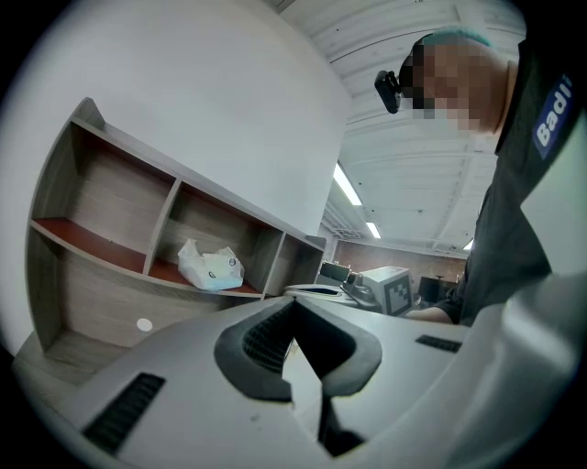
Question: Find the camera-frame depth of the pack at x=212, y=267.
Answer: 29.1 centimetres

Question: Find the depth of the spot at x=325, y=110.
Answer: 76.5 centimetres

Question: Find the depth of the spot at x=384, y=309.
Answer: 14.8 centimetres

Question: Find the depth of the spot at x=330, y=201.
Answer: 367.9 centimetres

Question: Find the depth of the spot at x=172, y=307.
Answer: 31.8 centimetres

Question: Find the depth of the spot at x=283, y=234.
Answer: 43.0 centimetres

